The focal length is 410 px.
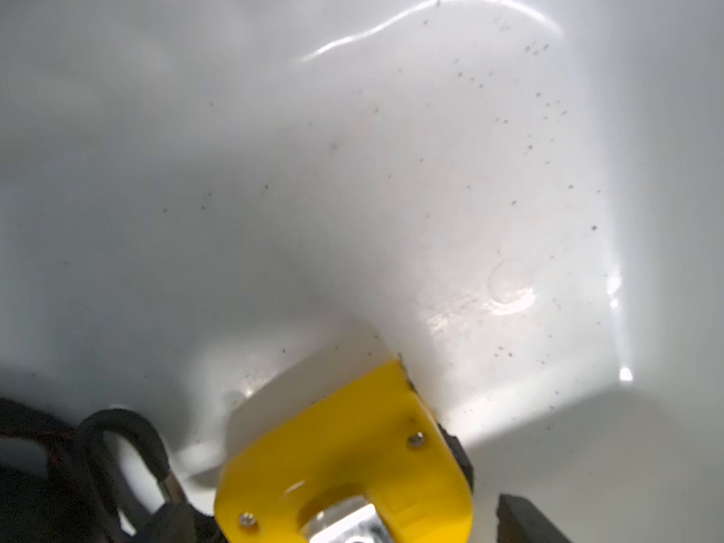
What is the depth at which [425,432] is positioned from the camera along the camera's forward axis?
0.309 ft

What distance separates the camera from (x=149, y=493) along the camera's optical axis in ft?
0.36

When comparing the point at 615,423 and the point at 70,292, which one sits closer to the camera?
the point at 70,292

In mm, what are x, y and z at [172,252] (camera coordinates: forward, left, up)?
(92, 44, 4)

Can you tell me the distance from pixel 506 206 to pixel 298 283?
54mm

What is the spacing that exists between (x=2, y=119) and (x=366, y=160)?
0.245 feet

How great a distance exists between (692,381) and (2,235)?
164 mm

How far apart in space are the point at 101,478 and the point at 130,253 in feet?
0.19

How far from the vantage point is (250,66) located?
0.08 meters

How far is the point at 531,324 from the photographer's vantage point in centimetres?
11.4

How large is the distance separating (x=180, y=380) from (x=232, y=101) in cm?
6.5

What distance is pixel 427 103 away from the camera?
0.299 feet

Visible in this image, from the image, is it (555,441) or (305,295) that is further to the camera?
(555,441)

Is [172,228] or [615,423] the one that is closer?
[172,228]

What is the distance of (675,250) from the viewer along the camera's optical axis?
3.90 inches

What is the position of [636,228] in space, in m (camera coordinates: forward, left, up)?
(0.105, -0.068, 0.010)

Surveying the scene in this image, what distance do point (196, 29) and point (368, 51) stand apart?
35mm

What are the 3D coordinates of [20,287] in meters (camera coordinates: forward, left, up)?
(0.088, 0.077, -0.003)

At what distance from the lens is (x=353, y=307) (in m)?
0.10

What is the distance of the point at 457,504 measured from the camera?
99mm

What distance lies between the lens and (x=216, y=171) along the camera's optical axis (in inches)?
3.48
